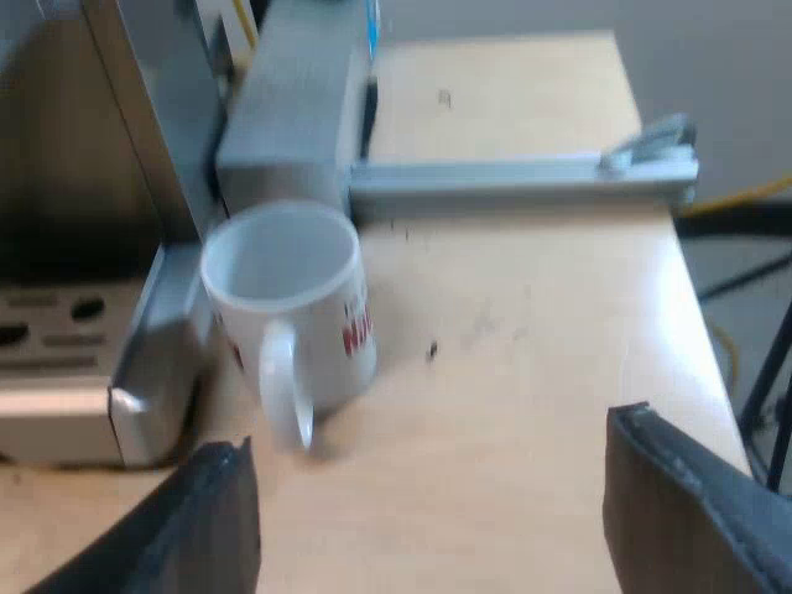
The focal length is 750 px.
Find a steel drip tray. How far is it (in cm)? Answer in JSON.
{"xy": [103, 359], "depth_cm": 39.2}
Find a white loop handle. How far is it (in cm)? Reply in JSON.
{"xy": [290, 411], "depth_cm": 35.6}
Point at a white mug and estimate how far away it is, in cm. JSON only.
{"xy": [281, 266], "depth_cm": 43.5}
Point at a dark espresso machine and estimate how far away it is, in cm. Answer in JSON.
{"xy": [111, 105], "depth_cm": 40.1}
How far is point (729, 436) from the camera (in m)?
0.40
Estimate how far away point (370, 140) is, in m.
0.63
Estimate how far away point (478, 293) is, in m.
0.49
